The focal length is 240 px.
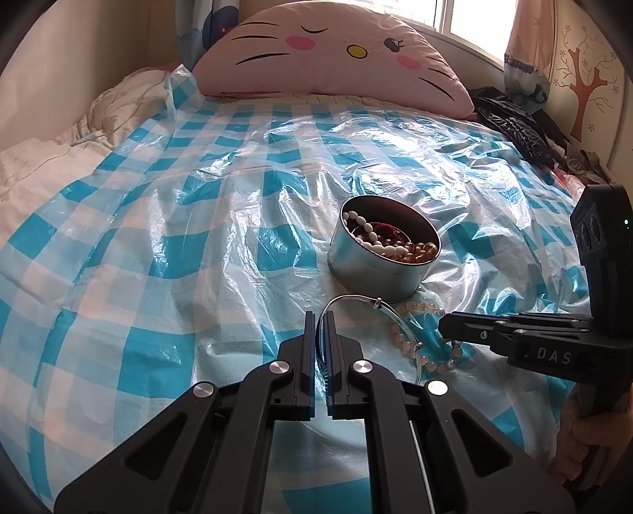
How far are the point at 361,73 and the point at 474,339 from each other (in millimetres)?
855

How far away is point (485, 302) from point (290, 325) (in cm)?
19.5

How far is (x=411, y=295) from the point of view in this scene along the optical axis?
0.210m

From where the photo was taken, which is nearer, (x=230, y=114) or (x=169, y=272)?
(x=169, y=272)

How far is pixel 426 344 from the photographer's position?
168 mm

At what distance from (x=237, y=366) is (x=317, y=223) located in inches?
6.52

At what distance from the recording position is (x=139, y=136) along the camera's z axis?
13.59 inches

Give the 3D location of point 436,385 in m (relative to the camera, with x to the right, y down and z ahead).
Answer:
(0.040, 0.042, 0.064)

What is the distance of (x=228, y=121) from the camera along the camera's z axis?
52.9cm

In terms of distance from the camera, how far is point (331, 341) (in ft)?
0.313

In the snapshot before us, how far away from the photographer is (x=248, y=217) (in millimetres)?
240

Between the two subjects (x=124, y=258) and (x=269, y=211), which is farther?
(x=269, y=211)

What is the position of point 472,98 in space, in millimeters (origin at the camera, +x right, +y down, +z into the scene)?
(698, -699, 729)

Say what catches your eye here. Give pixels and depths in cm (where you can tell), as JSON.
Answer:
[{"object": "pink cat-face pillow", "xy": [336, 51], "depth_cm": 59.9}, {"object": "round metal tin", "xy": [376, 273], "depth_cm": 18.3}, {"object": "thin silver bangle", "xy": [350, 297]}]

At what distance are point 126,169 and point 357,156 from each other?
0.391 m

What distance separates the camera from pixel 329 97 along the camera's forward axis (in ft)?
2.296

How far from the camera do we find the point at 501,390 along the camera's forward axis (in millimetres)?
120

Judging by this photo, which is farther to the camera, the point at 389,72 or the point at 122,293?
the point at 389,72
